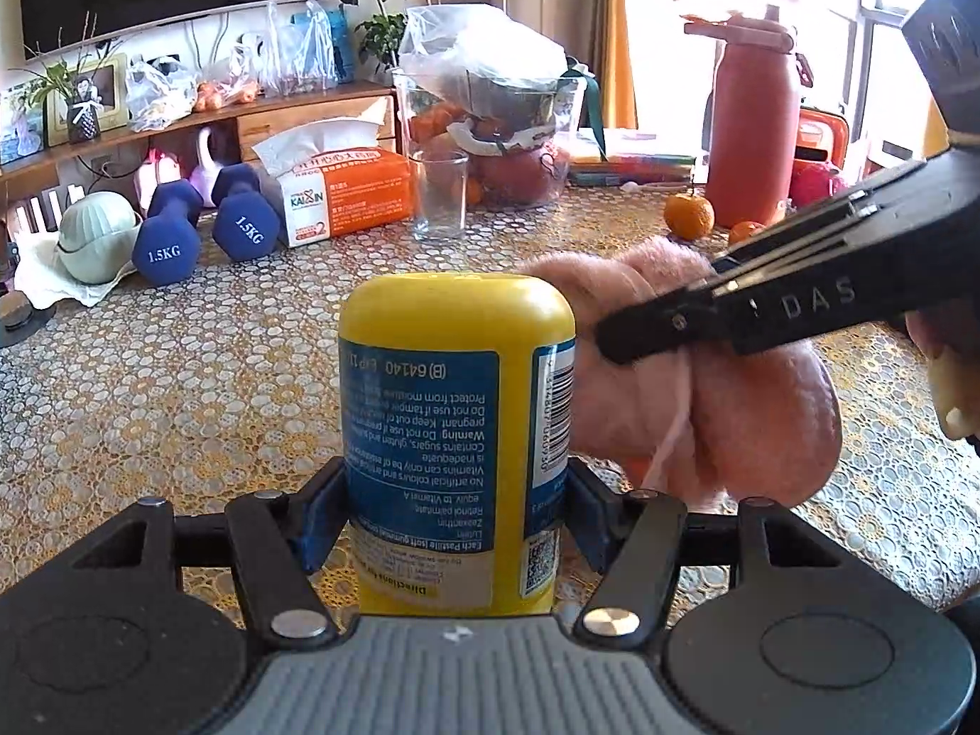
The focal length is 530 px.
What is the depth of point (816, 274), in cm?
10.0
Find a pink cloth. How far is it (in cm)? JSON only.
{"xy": [709, 407], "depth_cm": 16.2}
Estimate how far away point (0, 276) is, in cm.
33.8
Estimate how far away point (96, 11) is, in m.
1.195
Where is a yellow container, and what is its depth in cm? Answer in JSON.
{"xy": [455, 434], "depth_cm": 9.8}
